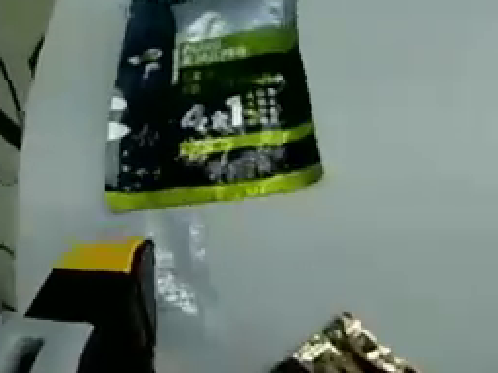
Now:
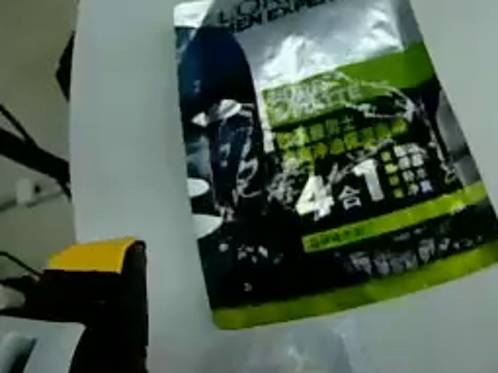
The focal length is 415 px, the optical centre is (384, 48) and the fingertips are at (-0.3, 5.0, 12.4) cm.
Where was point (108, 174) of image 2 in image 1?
[59, 88]
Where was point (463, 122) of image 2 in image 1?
[312, 81]
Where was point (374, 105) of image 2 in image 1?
[252, 61]
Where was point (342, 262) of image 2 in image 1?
[202, 167]
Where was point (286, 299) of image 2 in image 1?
[157, 191]
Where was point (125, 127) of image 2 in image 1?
[79, 60]
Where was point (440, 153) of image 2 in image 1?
[289, 100]
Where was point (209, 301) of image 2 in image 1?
[105, 189]
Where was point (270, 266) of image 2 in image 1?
[153, 164]
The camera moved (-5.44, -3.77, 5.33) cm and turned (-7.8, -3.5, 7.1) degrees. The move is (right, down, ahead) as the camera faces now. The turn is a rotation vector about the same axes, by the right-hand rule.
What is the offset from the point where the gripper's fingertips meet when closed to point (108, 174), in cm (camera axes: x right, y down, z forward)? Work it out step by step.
Match in image 1: (59, 88)
Lens distortion: large, but it mostly cancels out here
With the camera's turn undone = (59, 88) rotated by (7.8, 3.5, -7.1) degrees = (104, 67)
Disparity in y = 67 − 174 = -107 px
Pixels from centre = 67 − 48 = 19 px
Depth = (focal length × move down − pixels from centre × move ahead) / disparity = (415 × (-3.77) − 19 × 5.33) / (-107) = (-1564.55 − 101.27) / (-107) = -1665.82 / (-107) = 15.6 cm
Right of the camera ≈ -12.9 cm
Down from the camera ≈ 5.9 cm
Offset = (right, down, depth) − fingertips = (-12.9, 5.9, 15.6) − (-0.3, 5.0, 12.4) = (-12.6, 0.9, 3.2) cm
Between the fingers? no
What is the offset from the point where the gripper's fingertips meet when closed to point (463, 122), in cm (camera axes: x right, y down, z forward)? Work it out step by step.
Match in image 1: (312, 81)
Lens distortion: small
With the camera's turn undone = (312, 81) rotated by (7.8, 3.5, -7.1) degrees = (339, 31)
Disparity in x = 339 − 463 = -124 px
Pixels from centre = 339 − 384 = -45 px
Depth = (focal length × move right − pixels from centre × move ahead) / disparity = (415 × (-5.44) − (-45) × 5.33) / (-124) = (-2257.6 − (-239.85)) / (-124) = -2017.75 / (-124) = 16.3 cm
Right of the camera = (x − centre x) × depth / focal length = (463 − 384) × 16.3 / 415 = 3.1 cm
Down from the camera = (y − centre y) × depth / focal length = (122 − 48) × 16.3 / 415 = 2.9 cm
Offset = (right, down, depth) − fingertips = (3.1, 2.9, 16.3) − (-0.3, 5.0, 12.4) = (3.4, -2.1, 3.9) cm
Between the fingers? no
